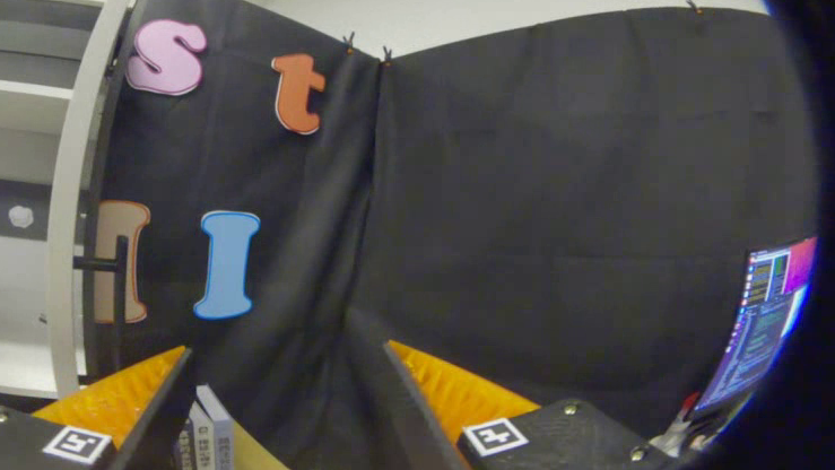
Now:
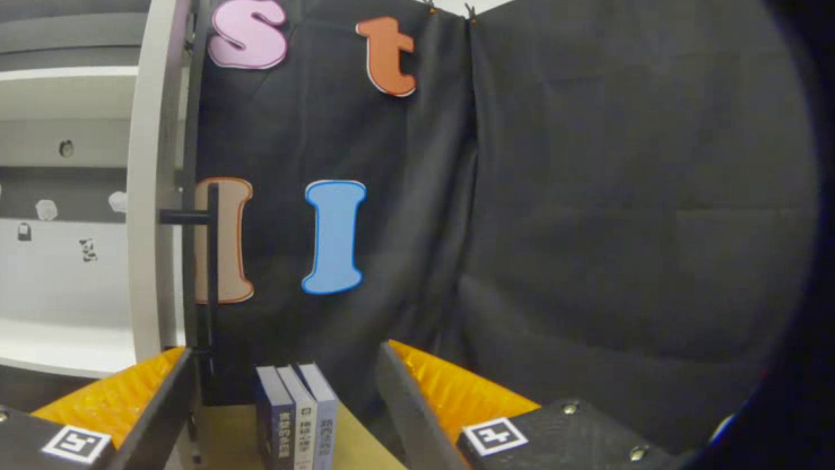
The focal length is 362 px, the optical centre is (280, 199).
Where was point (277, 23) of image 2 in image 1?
[197, 49]
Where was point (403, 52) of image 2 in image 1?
[313, 90]
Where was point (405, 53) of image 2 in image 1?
[314, 91]
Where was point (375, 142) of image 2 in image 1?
[274, 177]
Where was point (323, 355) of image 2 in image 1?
[214, 377]
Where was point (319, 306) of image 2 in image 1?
[209, 331]
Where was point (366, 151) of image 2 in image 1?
[264, 185]
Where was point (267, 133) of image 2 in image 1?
[169, 160]
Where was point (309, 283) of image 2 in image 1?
[200, 308]
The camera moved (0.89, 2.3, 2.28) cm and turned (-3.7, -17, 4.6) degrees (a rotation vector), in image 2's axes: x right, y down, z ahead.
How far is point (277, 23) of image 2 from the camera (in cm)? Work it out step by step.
Match in image 1: (197, 49)
Lens distortion: too large to triangulate
Depth by eye ~ 75.6 cm
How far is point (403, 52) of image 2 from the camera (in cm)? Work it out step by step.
Match in image 1: (313, 90)
Lens distortion: too large to triangulate
Depth by eye ~ 84.3 cm
